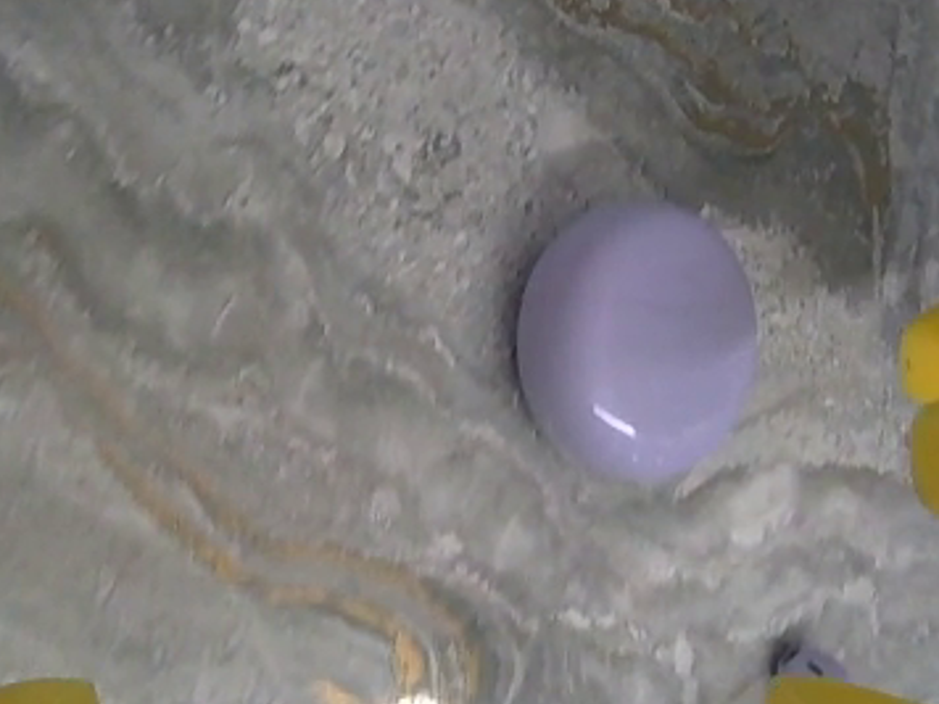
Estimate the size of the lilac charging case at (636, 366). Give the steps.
Real size ≈ 4.7 cm
Endpoints: (636, 206), (636, 481)
Size in the image = 481 - 206 = 275 px
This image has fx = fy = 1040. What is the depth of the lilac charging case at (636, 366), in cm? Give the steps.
Depth = focal length * real size / size in the image = 1040 * 4.7 / 275 = 17.8 cm
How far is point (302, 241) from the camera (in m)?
0.159
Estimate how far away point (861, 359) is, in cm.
24.1
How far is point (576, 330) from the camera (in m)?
0.171
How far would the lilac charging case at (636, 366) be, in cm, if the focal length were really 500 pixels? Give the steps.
Depth = focal length * real size / size in the image = 500 * 4.7 / 275 = 8.5 cm
